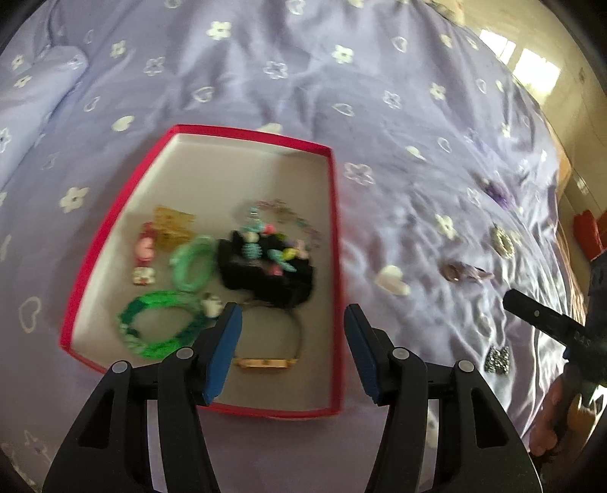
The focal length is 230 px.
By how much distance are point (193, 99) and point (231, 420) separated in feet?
1.38

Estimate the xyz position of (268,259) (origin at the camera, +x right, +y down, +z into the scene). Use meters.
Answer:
(-0.020, 0.008, 0.188)

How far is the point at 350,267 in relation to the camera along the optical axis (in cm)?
21.5

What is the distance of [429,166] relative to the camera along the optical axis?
333 mm

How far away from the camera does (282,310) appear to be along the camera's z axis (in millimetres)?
181

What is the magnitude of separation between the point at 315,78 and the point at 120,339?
1.588 feet

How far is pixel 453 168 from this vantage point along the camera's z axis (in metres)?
0.36

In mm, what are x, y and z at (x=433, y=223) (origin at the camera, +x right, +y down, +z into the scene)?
(188, -34, 271)

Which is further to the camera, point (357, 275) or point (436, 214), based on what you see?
point (436, 214)

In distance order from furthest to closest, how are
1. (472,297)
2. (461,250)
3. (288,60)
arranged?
(288,60) → (461,250) → (472,297)

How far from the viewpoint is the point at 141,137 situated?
25.4 centimetres

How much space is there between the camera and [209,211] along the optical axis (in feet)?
0.72

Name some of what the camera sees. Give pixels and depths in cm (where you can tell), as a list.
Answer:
- gold bar bracelet (261, 362)
- gold clip (172, 226): 17.9 cm
- red box (334, 228): 21.6 cm
- black scrunchie (265, 281): 17.3 cm

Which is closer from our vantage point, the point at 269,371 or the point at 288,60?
the point at 269,371

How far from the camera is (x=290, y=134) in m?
0.32

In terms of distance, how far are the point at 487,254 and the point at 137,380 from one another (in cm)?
40.4

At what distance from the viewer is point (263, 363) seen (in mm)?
139
